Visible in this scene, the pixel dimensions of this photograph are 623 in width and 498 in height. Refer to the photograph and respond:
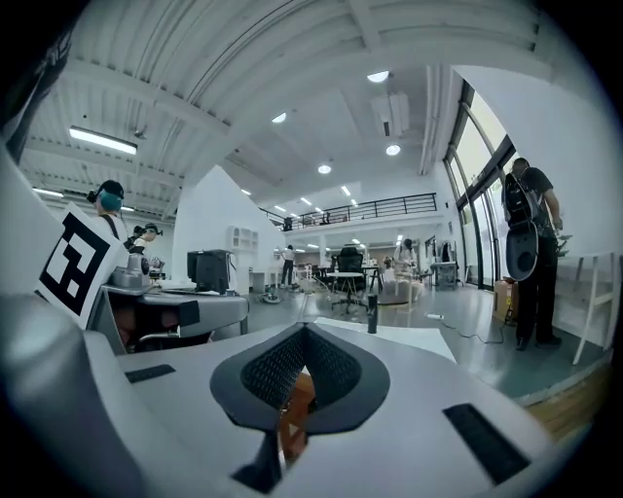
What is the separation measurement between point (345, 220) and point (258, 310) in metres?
5.773

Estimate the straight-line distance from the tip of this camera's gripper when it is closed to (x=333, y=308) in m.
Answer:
2.641

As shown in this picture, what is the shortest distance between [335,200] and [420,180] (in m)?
4.127

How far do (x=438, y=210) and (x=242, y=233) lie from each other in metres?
7.064

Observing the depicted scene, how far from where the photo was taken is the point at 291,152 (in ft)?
18.215

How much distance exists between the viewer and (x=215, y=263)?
2.352 meters

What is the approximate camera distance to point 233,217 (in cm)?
388.9

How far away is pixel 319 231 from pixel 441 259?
509.8 cm

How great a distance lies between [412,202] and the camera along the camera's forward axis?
17.100 feet

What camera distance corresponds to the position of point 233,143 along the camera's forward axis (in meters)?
1.556

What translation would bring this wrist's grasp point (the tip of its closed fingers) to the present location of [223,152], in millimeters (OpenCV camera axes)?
(-1202, -1451, 1579)

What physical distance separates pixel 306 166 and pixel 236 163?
11.080ft

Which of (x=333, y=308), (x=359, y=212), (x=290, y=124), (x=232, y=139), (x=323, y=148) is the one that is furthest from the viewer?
(x=359, y=212)

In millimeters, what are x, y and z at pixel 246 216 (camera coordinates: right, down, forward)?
(-1943, -1079, 4347)

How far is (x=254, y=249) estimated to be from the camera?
4471 mm

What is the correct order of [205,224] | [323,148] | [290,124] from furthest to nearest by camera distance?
[323,148]
[290,124]
[205,224]

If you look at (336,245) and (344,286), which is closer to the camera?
(344,286)

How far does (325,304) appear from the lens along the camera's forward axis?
2.797m

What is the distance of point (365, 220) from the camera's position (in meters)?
5.946

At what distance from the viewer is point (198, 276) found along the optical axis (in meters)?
2.345

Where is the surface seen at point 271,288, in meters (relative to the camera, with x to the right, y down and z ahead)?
(-1.236, 1.225, 4.656)

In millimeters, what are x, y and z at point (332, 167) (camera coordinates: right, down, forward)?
(1123, -4002, 6499)

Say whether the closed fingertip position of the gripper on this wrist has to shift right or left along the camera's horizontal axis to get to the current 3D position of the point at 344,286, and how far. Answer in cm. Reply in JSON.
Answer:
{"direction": "right", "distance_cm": 50.4}

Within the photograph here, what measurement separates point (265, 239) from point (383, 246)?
216.75 inches

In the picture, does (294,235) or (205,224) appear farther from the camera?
(294,235)

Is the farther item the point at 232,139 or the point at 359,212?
the point at 359,212

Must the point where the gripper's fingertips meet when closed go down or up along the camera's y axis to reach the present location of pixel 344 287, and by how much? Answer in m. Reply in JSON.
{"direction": "down", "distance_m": 0.474}
